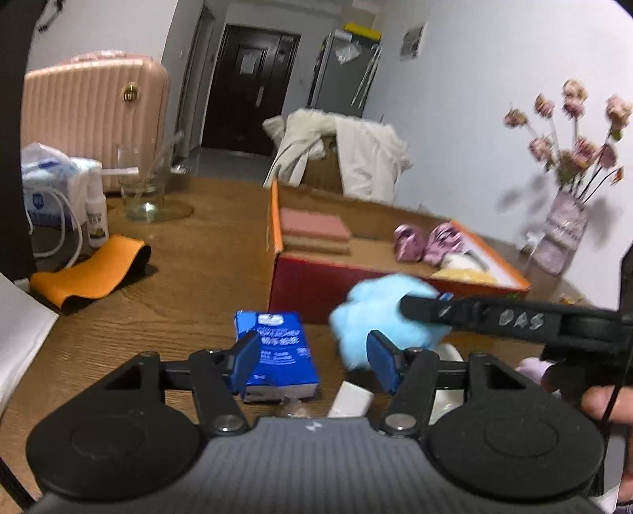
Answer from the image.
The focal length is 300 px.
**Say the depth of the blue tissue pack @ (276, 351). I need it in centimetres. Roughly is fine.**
20 cm

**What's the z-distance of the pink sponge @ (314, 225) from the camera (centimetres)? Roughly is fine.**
40 cm

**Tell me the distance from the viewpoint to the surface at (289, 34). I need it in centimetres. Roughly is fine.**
349 cm

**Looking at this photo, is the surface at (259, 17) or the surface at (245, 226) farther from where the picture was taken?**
the surface at (259, 17)

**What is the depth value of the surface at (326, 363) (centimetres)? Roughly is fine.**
24 cm

